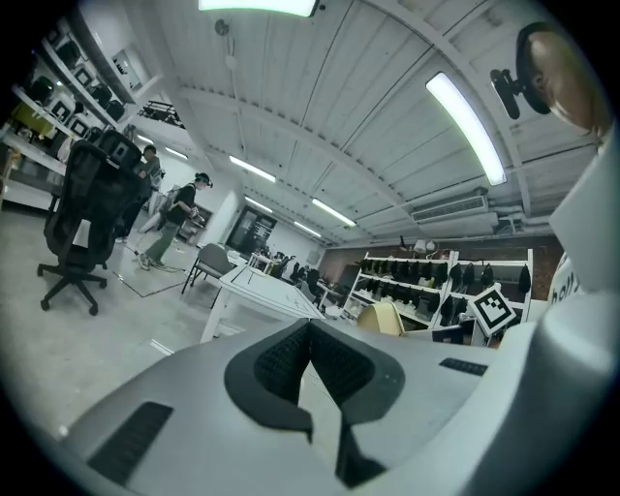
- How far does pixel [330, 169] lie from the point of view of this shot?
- 2.677 metres
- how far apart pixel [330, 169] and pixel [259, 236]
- 3.416 metres
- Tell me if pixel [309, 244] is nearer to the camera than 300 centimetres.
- nope
